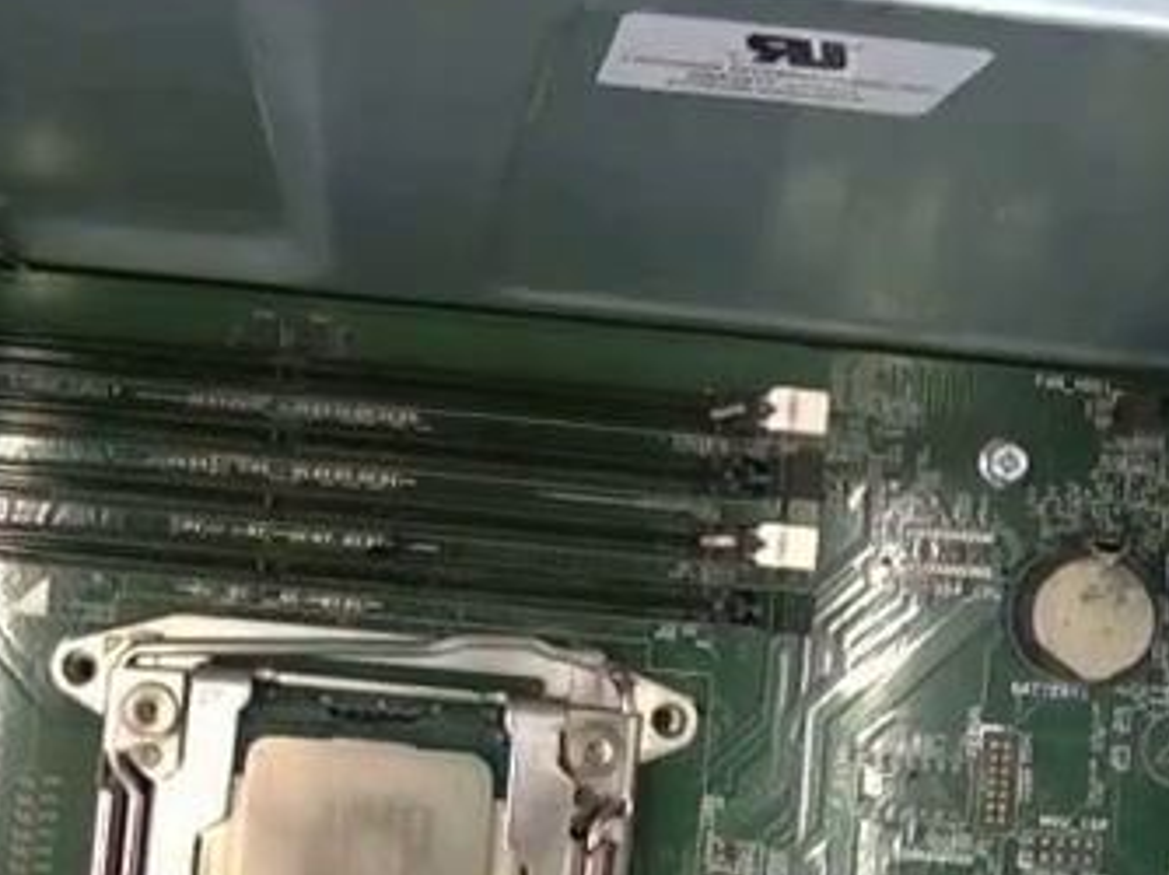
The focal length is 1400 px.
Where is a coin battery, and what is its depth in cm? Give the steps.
Location: (1086, 614)
Endpoints: (1031, 560), (1138, 667)
Span in pixels = sqrt((1138 - 1031)^2 + (667 - 560)^2) = 151 px
Physical span ≈ 2.3 cm
Distance = focal length * physical span / span in pixels = 1400 * 2.3 / 151 = 21.3 cm
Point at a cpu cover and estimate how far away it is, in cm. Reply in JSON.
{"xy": [148, 806], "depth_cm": 21.4}
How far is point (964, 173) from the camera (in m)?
0.14
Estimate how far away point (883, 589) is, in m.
0.23
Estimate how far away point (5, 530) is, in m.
0.22
